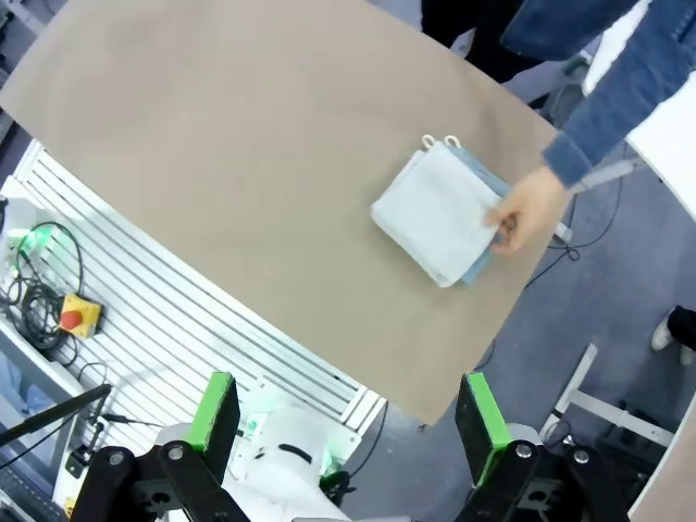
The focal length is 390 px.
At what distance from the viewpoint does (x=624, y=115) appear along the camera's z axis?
0.409 metres

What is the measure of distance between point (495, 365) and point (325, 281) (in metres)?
1.195

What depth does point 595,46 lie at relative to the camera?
5.300 ft

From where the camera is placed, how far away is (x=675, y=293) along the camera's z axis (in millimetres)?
1623

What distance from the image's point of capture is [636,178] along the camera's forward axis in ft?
5.334

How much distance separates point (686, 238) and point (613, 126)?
6.470 feet

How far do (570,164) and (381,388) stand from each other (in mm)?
454

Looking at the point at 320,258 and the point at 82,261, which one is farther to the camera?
the point at 82,261

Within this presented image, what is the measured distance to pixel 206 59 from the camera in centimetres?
62.6

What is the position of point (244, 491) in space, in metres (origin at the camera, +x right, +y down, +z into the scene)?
(-0.128, 0.267, 0.414)

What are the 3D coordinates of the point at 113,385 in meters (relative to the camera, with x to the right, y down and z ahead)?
(-0.518, 0.254, 0.732)

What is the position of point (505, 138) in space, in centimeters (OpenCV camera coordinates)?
(28.5, -24.0, 65.8)

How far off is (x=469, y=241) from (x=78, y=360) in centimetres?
84.8

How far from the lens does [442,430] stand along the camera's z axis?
5.107 feet

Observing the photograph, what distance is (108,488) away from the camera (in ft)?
0.243

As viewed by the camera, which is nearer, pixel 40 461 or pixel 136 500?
pixel 136 500

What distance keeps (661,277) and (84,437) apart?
2463 mm

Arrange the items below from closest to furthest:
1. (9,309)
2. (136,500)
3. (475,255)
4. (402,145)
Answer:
(136,500)
(475,255)
(402,145)
(9,309)

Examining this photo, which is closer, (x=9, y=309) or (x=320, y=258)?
(x=320, y=258)

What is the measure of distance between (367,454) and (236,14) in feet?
5.202

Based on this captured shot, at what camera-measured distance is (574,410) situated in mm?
1563

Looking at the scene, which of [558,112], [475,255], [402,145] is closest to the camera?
[475,255]

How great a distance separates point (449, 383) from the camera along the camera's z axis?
63.8 cm
